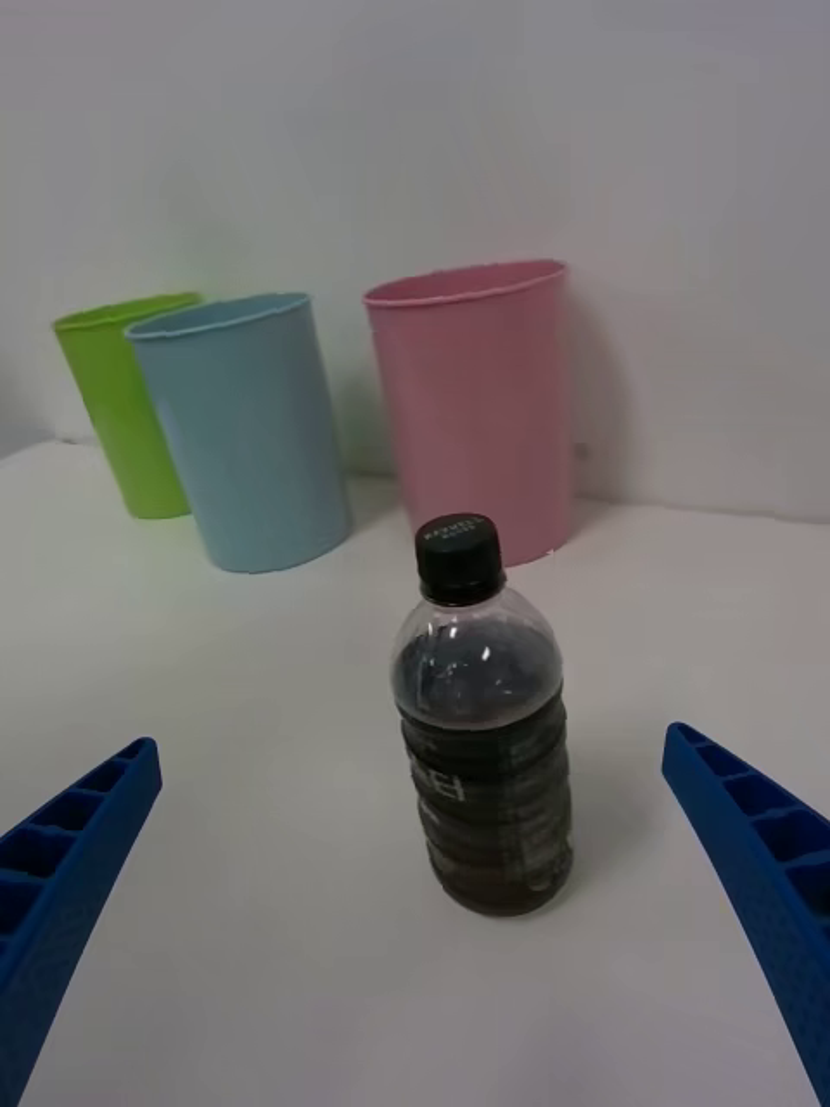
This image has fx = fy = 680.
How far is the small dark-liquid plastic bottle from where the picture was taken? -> 24.6 centimeters or so.
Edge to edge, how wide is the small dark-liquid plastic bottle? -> About 6.5 centimeters across.
